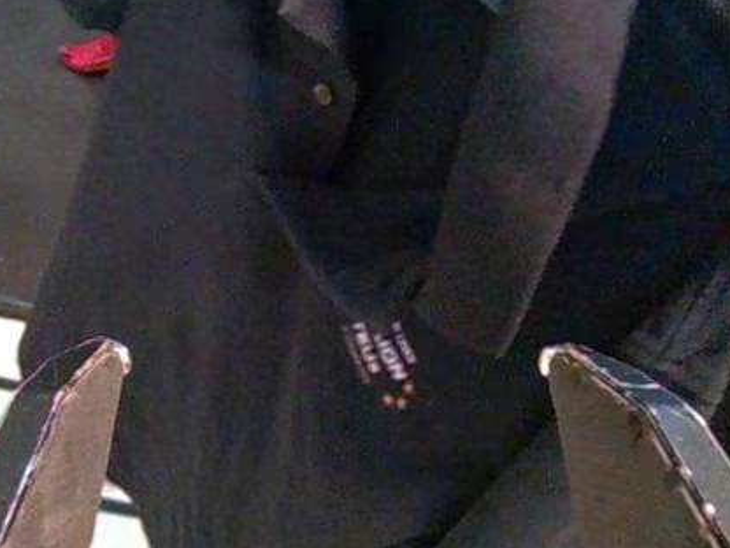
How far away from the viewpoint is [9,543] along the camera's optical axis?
66 mm

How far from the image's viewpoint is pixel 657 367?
211 millimetres

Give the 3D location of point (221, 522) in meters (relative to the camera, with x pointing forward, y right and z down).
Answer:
(0.467, -0.095, 0.165)

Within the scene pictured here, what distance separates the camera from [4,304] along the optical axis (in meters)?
0.855

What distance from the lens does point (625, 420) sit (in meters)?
0.091

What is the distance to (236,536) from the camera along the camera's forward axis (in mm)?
463

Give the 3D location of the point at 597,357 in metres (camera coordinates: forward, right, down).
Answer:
(0.104, 0.032, 0.012)

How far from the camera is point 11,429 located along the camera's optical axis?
0.078 m

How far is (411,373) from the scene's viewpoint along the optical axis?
30.1cm

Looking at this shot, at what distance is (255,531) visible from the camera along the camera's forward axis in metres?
0.442

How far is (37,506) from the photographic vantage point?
7.3cm

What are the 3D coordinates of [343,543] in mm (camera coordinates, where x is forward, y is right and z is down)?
(375, -12, 141)

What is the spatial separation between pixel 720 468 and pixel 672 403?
0.011 m
